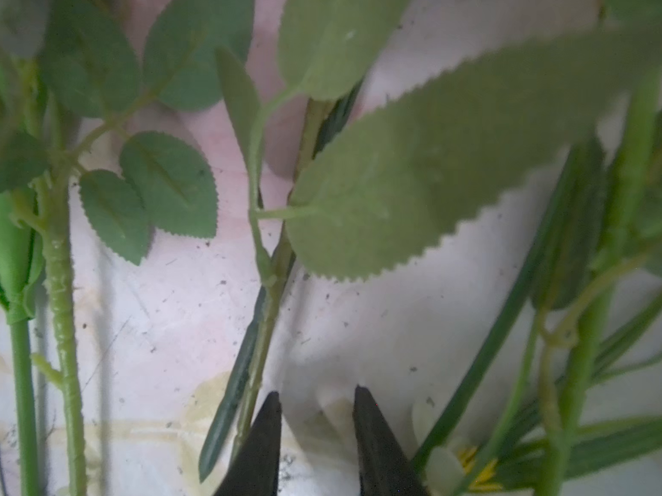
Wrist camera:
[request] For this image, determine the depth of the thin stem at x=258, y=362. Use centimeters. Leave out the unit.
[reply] 9.6
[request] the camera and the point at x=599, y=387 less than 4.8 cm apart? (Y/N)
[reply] N
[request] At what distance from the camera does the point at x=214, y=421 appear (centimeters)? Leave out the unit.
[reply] 9.9
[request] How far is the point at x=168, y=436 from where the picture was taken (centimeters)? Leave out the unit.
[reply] 10.5
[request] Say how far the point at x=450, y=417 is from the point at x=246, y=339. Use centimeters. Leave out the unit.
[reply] 7.0
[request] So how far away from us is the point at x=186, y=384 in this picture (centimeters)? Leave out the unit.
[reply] 10.5
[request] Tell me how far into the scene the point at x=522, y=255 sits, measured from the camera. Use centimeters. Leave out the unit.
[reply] 9.3
